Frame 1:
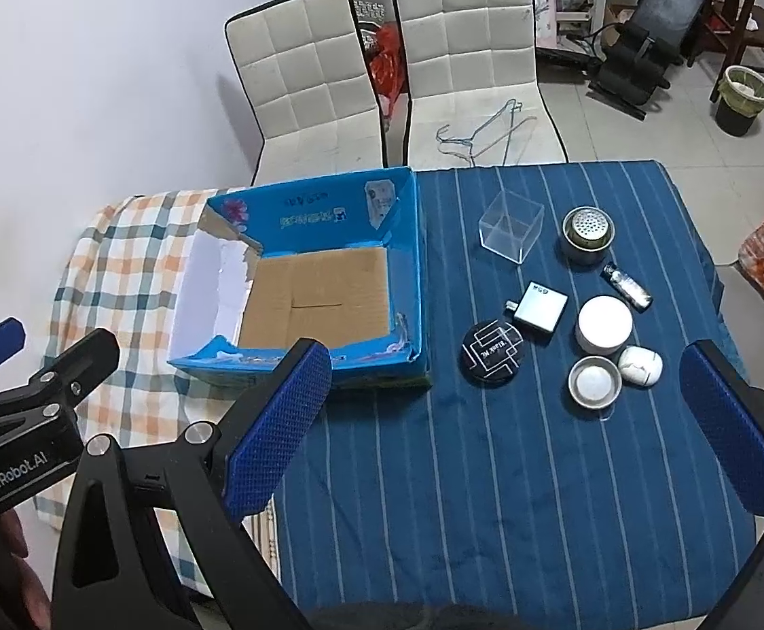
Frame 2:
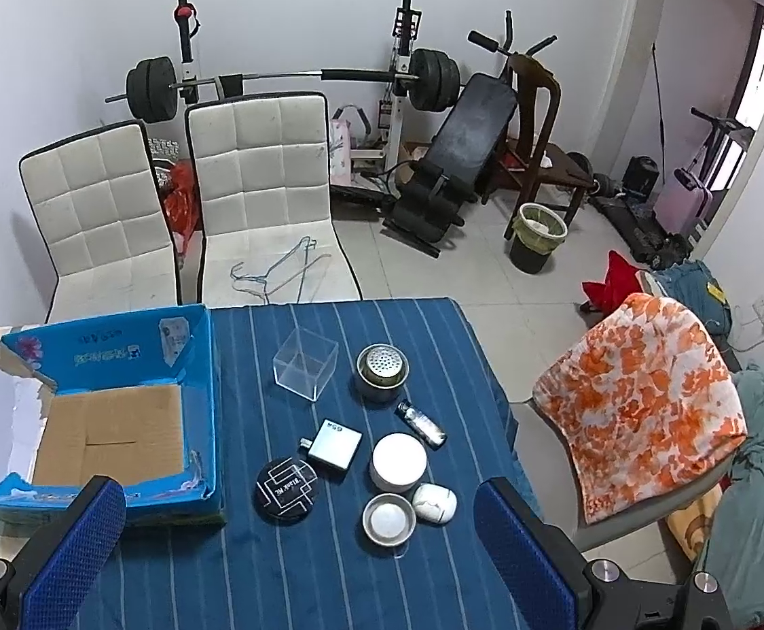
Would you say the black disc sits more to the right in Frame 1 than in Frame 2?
yes
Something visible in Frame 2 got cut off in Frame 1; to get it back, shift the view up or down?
up
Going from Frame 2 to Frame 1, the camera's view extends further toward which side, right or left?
left
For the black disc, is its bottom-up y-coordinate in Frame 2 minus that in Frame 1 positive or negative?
negative
